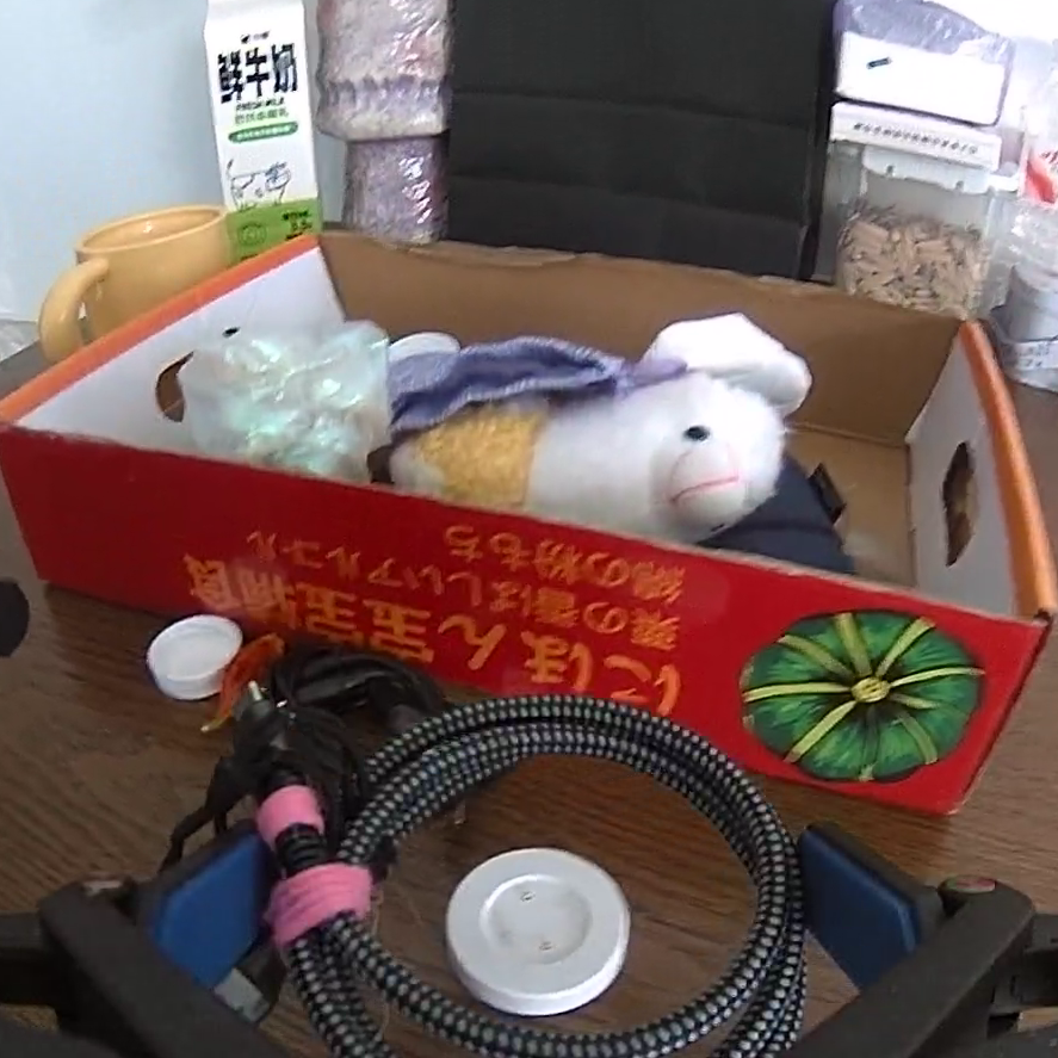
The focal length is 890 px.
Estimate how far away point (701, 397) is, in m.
0.249
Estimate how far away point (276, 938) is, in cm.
11.4
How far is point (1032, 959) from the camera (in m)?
0.080
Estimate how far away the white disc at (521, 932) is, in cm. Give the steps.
Real size ≈ 4.1 cm
Edge pixels: (445, 932), (630, 932)
Size in the image = 630 − 445 = 185 px
Depth = focal length × real size ÷ size in the image = 890 × 4.1 ÷ 185 = 19.7 cm
